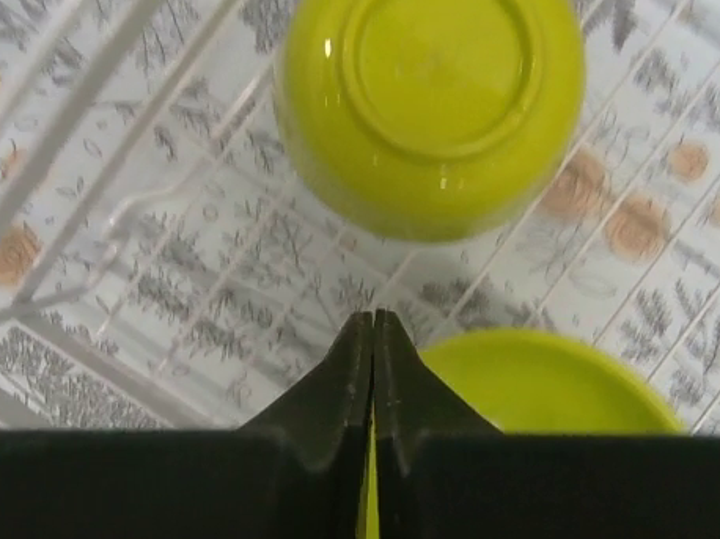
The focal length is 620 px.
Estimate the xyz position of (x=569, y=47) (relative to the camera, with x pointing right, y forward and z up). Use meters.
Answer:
(0.063, 0.181, 0.067)

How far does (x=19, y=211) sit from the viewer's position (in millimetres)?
277

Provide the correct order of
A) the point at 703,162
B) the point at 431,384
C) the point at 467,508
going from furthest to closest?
the point at 703,162, the point at 431,384, the point at 467,508

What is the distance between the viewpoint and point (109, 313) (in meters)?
0.28

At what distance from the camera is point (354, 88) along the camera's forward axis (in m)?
0.18

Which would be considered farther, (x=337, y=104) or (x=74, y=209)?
(x=74, y=209)

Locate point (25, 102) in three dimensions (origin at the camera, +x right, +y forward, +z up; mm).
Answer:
(-147, 272, 73)

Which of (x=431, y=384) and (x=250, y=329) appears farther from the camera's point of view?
(x=250, y=329)

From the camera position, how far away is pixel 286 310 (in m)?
0.28

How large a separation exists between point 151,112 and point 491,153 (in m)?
0.16

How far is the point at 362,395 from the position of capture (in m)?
0.09

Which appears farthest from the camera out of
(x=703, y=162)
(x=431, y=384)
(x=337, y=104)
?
(x=703, y=162)

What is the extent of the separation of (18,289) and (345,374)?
0.769 feet

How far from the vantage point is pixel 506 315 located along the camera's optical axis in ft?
0.92

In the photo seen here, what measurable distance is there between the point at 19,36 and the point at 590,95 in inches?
9.96

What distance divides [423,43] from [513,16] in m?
0.03

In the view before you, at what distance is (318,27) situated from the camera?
18.3 centimetres

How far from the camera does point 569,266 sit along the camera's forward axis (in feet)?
0.91

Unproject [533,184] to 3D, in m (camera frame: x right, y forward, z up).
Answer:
(0.055, 0.194, 0.027)

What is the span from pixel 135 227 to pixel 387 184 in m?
0.14

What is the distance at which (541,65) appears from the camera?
6.92 inches

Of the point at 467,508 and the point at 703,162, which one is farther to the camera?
the point at 703,162

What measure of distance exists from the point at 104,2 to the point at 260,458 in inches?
11.21
